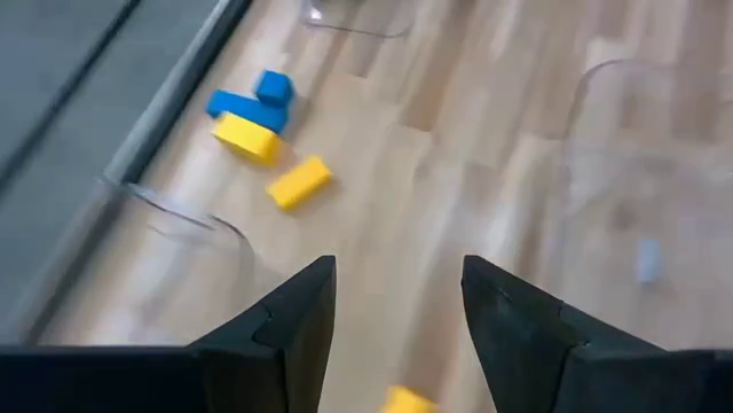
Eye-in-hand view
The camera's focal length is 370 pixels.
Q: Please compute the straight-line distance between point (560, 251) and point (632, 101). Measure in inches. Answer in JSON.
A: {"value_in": 7.6}
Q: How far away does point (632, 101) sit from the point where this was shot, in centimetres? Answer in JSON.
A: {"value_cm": 39.2}
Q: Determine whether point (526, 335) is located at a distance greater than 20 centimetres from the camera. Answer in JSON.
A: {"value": false}
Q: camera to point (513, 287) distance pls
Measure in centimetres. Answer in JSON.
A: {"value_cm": 8.3}
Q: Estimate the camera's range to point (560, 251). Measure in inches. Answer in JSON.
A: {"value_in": 13.6}
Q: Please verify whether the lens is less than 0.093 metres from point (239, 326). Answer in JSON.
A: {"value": true}
